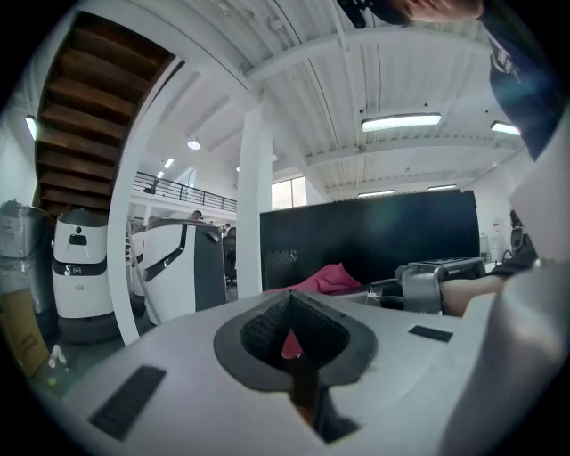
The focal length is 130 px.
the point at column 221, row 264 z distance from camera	3.8 feet
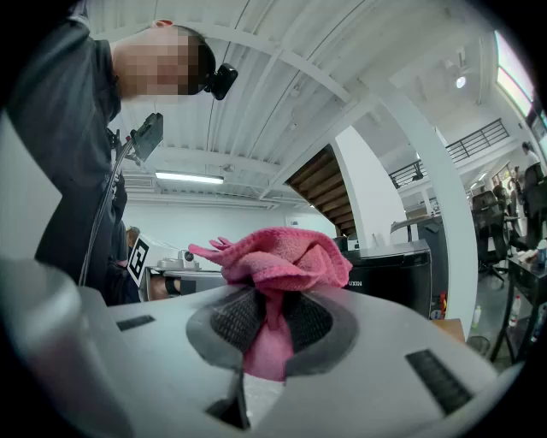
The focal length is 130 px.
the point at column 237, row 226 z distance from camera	11.3 feet
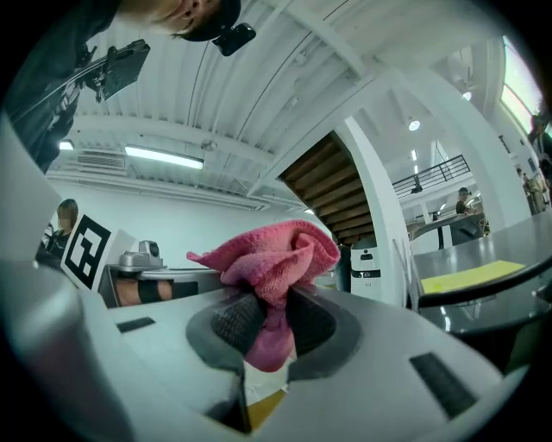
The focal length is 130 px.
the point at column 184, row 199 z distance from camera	8.4 feet
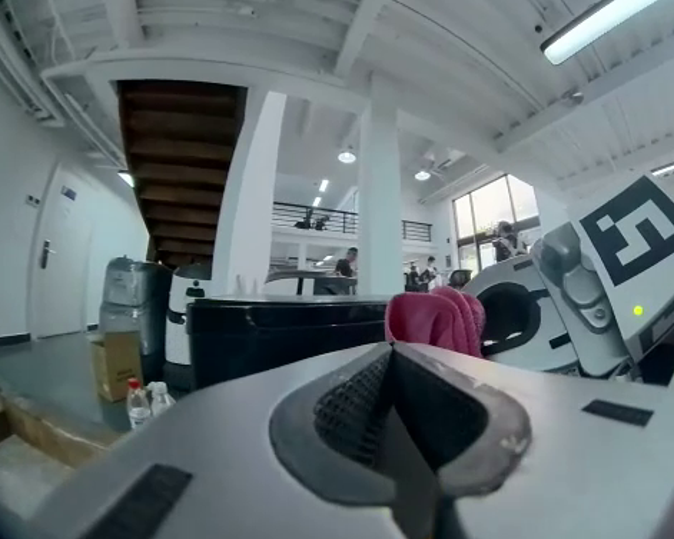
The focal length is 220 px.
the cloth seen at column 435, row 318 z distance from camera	0.4 feet
